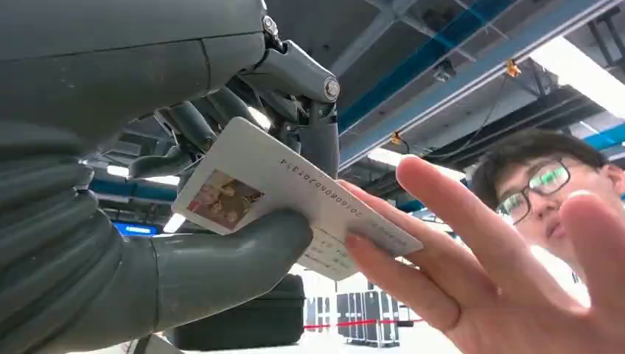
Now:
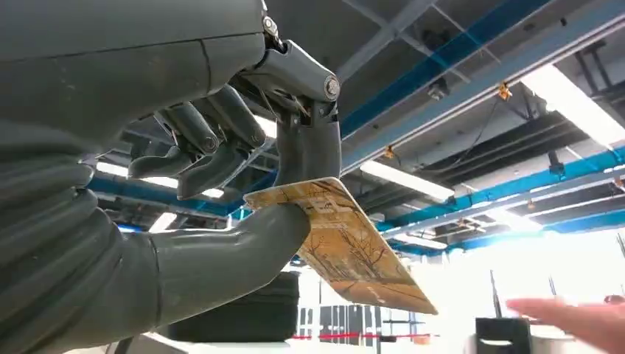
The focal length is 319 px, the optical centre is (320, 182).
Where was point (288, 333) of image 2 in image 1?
[297, 335]
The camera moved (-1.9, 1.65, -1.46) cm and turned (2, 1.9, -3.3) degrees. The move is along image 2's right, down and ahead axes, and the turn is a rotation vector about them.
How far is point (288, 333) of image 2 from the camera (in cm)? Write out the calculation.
Match in image 1: (297, 335)
Lens distortion: small
With the camera's turn undone = (297, 335) rotated by (-2, -1.9, 3.3) degrees = (277, 348)
Disparity in y = 348 - 333 = 15 px
Pixels from centre = 348 - 182 = 166 px
Depth = (focal length * move down - pixels from centre * move ahead) / disparity = (319 * 1.65 - 166 * (-1.46)) / 15 = (526.35 - (-242.36)) / 15 = 768.71 / 15 = 51.2 cm
